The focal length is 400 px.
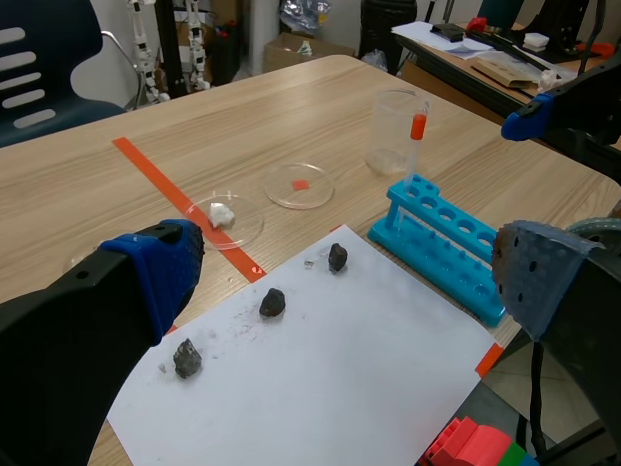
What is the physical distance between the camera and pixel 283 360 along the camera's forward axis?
0.336 metres

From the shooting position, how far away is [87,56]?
3.783 feet

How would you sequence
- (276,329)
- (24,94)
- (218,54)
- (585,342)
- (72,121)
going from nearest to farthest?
1. (585,342)
2. (276,329)
3. (24,94)
4. (72,121)
5. (218,54)

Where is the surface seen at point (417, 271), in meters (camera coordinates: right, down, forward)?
(0.116, 0.042, 0.426)

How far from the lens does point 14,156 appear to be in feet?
1.660

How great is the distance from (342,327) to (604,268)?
0.302m

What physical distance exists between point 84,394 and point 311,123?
1.979 ft

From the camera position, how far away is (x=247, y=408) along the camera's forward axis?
30.4 centimetres

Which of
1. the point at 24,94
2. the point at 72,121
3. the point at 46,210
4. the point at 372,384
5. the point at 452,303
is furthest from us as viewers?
the point at 72,121

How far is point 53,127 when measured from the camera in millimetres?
1113

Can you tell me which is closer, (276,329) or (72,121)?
(276,329)

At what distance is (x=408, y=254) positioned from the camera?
1.399ft

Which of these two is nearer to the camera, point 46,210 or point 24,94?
point 46,210

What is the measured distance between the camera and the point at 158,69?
1.870 meters

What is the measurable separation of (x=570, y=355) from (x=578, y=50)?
1232mm

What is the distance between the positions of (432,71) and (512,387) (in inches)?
33.66

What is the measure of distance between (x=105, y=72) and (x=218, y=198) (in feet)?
5.233

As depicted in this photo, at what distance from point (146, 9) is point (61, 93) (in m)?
0.815

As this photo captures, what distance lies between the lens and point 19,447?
0.060 metres

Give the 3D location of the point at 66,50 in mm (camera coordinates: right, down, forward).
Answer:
(-673, -504, 1084)

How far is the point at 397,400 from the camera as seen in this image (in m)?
0.319

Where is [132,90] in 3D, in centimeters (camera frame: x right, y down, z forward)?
(-84.2, -67.5, 186.2)

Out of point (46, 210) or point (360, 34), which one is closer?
point (46, 210)
